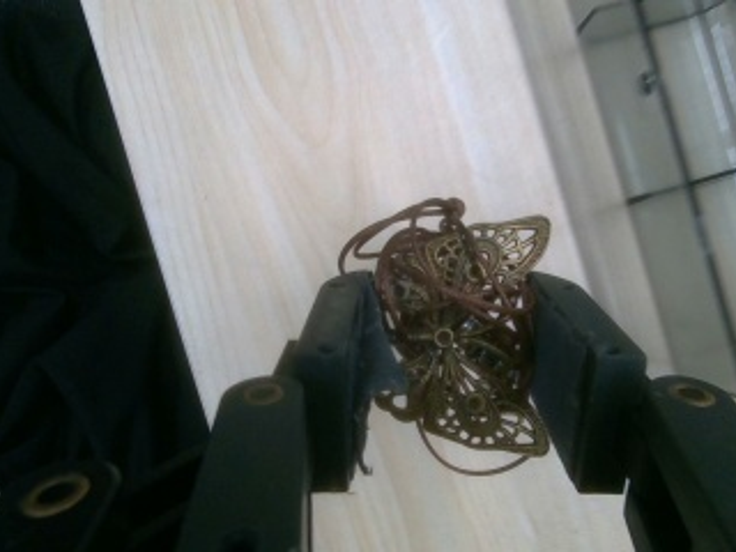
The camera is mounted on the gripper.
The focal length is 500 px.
How much farther from the viewer is point <113, 417> than point <704, 286>?
Point <113, 417> sits 0.088 m further back.

depth of the brass butterfly pendant seen at <465, 346>
It's 0.102 m away.

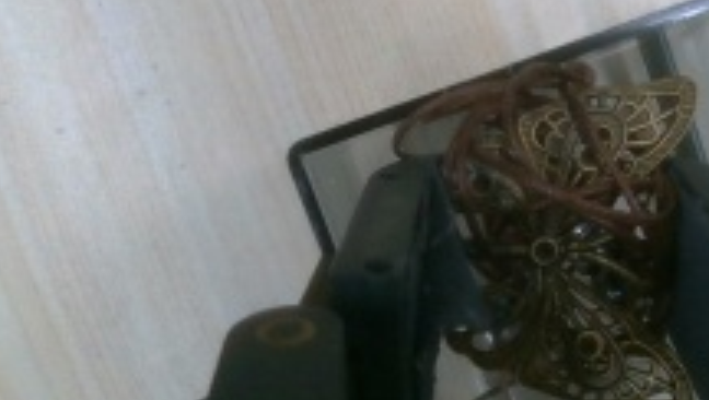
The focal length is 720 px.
How much farther from the viewer is point <64, 342> than the brass filigree butterfly pendant seen at <582, 254>?
Point <64, 342> sits 0.077 m further back.

depth of point <539, 1>
It's 0.141 m away.

